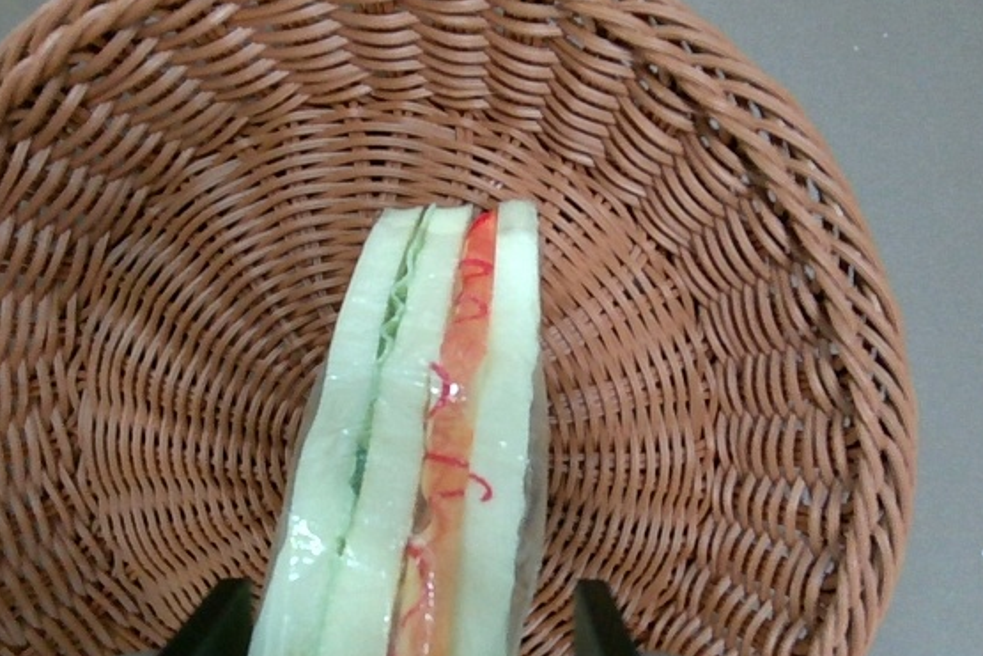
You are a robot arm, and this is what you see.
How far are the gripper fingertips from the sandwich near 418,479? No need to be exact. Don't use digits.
Four centimetres
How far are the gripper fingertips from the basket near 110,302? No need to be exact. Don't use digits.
Fifteen centimetres
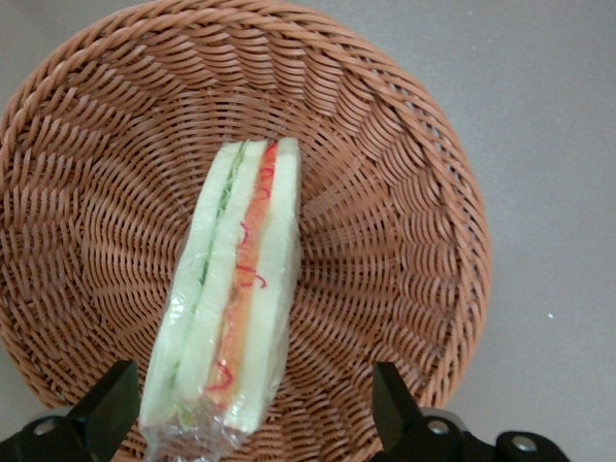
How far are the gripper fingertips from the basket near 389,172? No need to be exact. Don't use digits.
Thirteen centimetres
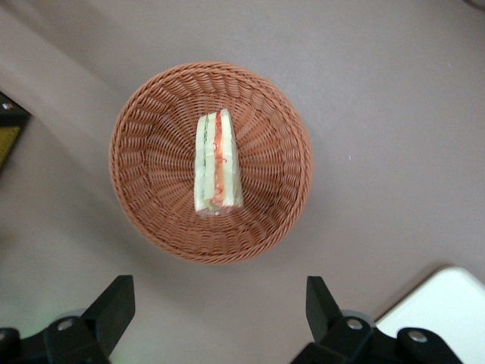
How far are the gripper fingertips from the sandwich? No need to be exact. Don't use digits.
Twenty-two centimetres
